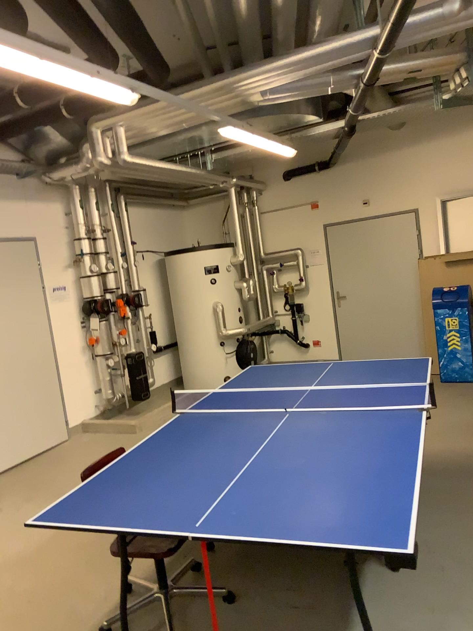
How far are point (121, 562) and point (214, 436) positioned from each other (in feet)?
2.47

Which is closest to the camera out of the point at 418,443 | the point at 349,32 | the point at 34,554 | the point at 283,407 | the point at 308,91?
the point at 418,443

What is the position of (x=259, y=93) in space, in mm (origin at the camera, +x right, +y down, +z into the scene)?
(182, -1678, 4090)

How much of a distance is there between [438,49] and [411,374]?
2419 millimetres

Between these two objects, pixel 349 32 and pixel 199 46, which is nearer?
pixel 349 32

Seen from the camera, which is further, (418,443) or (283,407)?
(283,407)

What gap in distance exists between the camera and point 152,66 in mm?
4520

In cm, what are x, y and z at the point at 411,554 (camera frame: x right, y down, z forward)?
(56, 78, 166)

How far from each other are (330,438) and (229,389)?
3.72 ft

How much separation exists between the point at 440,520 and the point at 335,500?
1498mm

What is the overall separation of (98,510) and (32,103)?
10.0 feet

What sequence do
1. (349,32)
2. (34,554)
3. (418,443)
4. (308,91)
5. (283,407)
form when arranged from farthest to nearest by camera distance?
1. (308,91)
2. (349,32)
3. (34,554)
4. (283,407)
5. (418,443)

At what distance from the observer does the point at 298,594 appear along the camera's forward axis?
2.60 meters

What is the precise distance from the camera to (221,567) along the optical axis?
288cm

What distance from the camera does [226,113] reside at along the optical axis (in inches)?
174

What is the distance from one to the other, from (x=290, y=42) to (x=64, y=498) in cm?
359

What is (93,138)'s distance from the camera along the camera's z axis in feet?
15.1

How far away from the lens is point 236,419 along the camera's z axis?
304 centimetres

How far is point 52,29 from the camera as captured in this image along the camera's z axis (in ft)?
12.2

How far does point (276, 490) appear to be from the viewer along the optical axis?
208cm

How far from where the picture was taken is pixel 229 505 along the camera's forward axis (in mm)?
2006

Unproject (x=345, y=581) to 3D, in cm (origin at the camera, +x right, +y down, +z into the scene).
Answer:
(55, 138, 264)
